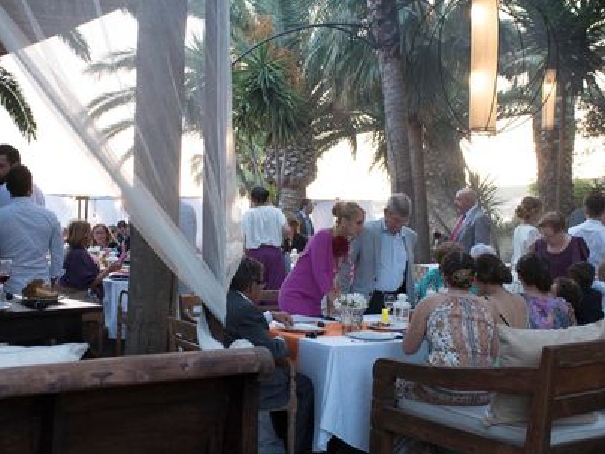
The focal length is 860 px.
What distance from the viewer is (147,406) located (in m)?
2.48

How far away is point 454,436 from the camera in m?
4.12

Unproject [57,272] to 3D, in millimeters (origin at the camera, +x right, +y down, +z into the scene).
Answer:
(-1689, 314, 5830)

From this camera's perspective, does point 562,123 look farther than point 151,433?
Yes

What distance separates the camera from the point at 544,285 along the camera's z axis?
16.6 ft

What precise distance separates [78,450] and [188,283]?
38.0 inches

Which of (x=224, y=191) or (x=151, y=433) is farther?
(x=224, y=191)

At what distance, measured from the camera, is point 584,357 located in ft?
12.8

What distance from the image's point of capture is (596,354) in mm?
3945

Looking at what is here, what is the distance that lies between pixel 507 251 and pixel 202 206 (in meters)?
23.6

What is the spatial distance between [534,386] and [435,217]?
79.5 ft

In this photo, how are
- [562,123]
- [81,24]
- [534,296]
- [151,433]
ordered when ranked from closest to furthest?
[151,433] < [81,24] < [534,296] < [562,123]

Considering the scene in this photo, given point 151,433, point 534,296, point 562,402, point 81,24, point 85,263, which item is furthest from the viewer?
point 85,263

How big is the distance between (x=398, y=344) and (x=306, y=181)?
2137 centimetres

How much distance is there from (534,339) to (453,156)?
20.6 metres

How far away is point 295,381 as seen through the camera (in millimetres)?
4751

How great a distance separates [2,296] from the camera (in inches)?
199

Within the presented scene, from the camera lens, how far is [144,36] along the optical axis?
3323 millimetres

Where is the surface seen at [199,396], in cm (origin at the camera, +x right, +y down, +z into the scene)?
(-31, 52, 259)

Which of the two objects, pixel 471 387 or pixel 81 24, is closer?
pixel 81 24

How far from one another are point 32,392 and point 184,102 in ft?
5.07

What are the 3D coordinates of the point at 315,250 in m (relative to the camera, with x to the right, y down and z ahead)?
(0.09, 0.16, 5.98)

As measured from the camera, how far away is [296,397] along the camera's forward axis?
476 cm
